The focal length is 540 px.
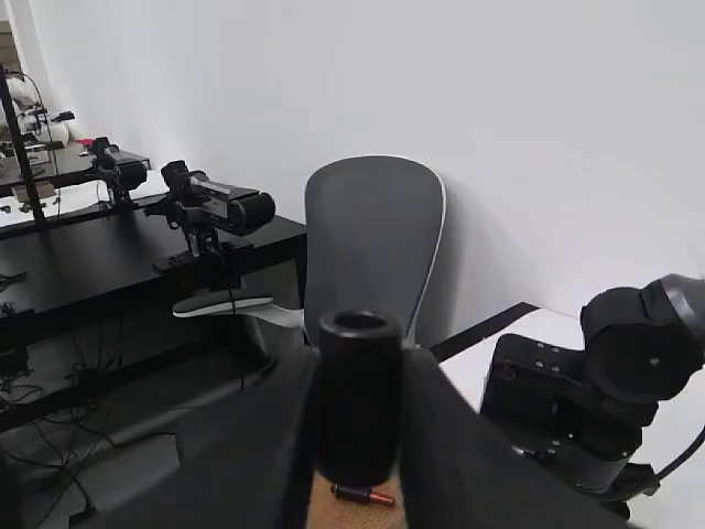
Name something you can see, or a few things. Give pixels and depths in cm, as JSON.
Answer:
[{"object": "raised sleeve", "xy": [358, 431], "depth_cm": 10.8}]

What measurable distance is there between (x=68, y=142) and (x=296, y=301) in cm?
285.1

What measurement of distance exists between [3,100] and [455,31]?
153.5 cm

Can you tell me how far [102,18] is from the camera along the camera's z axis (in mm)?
2707

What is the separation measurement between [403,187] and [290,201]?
60.8 cm

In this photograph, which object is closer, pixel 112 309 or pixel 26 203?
pixel 112 309

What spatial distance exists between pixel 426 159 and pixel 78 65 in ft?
10.169

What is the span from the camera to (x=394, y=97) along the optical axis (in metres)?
1.160

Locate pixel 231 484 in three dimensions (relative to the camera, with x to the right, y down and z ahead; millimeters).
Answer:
(-15, 30, 67)

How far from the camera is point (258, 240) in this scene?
5.069 feet

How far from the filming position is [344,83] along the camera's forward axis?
1288 millimetres

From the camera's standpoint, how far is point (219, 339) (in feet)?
7.810

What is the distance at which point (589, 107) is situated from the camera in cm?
81.6

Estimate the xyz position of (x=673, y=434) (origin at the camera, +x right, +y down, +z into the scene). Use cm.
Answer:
(38.5, 23.3, 66.1)

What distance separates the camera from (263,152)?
1725 mm

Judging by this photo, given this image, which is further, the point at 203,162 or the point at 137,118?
the point at 137,118

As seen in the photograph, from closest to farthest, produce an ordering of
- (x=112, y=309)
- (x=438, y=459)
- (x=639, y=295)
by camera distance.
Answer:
1. (x=438, y=459)
2. (x=639, y=295)
3. (x=112, y=309)

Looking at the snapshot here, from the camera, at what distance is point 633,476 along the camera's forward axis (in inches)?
17.85
